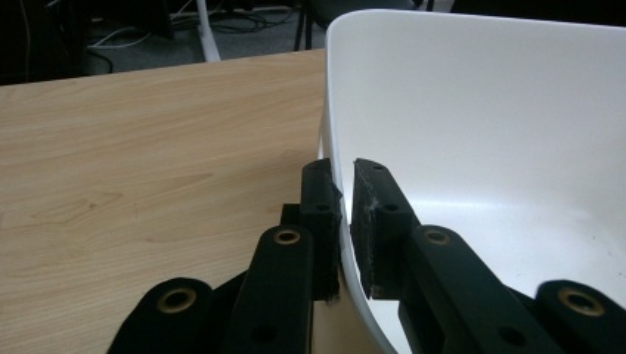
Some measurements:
Q1. How far from the camera would you say the spot at pixel (446, 44) is?
A1. About 20.1 centimeters

Q2. From where this photo was taken, how far away is the spot at pixel (576, 161)?
A2. About 24.2 centimeters

Q3. What's the z-distance of the spot at pixel (174, 216) from the camera?
A3. About 24.7 centimeters

Q4. Is the spot at pixel (592, 55) nearer to the camera than the spot at pixel (195, 71), or the other way round?
A4. The spot at pixel (592, 55)

Q5. distance from the spot at pixel (576, 161) to the spot at pixel (25, 310)?
A5. About 38.9 centimeters

